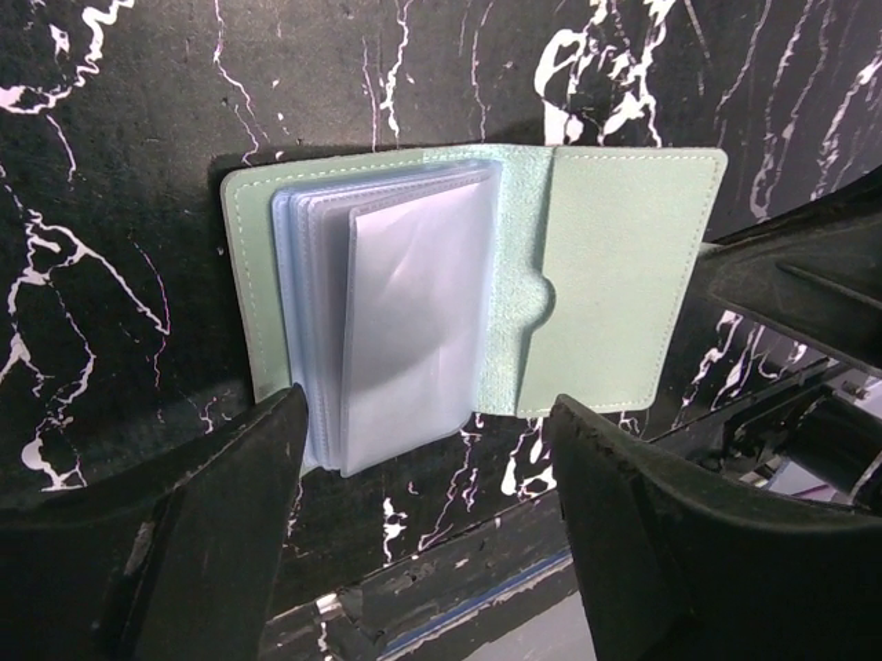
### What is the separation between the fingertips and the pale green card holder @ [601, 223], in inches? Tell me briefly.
3.3 inches.

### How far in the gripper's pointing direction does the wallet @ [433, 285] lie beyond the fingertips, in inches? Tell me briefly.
1.3 inches.

